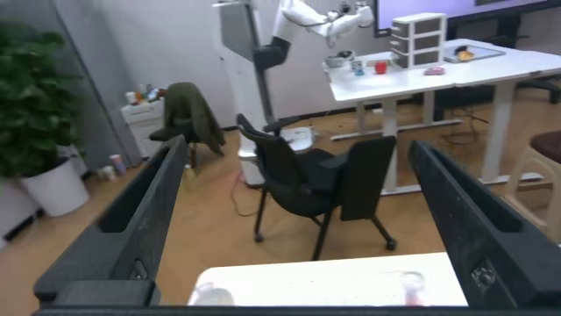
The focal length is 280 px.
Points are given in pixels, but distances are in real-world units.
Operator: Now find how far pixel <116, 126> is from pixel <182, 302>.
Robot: Measured in 3D, the distance from pixel <182, 302> to pixel <116, 126> is 2.108 m.
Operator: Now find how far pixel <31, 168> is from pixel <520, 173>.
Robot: Measured in 3D, the distance from pixel <520, 173> to pixel <31, 168> is 3.227 m.
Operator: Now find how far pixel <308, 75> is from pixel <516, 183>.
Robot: Measured in 3D, the distance from pixel <516, 183> to pixel <308, 75> is 2.188 m.
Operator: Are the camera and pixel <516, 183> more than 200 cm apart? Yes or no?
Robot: no
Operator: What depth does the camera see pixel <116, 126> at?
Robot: From the viewpoint of this photo, pixel <116, 126> is 2.848 m away.
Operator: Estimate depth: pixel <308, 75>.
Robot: Pixel <308, 75> is at a depth of 3.136 m.
